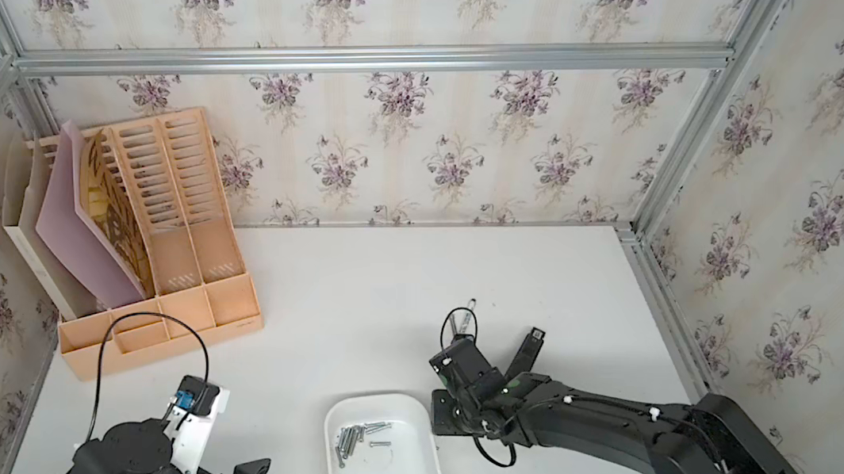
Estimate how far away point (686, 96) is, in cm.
104.8
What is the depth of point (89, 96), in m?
1.052
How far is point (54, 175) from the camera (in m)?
0.885
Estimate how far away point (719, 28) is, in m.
0.957
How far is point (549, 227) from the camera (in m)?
1.255
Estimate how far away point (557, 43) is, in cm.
98.2
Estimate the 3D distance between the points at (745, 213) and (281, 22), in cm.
85.3
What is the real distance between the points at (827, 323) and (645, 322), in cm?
28.0
